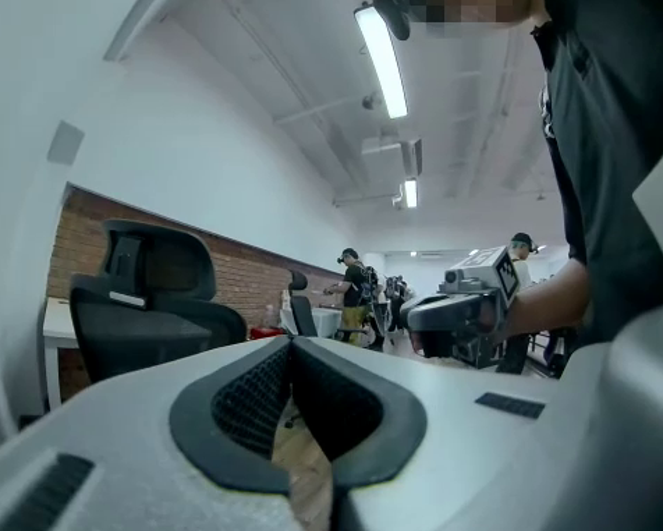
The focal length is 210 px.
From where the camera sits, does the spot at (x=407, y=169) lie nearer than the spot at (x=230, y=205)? No
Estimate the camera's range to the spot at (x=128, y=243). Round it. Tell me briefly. Maybe 32 cm.
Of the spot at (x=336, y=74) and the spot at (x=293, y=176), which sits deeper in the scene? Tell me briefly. The spot at (x=293, y=176) sits farther back.
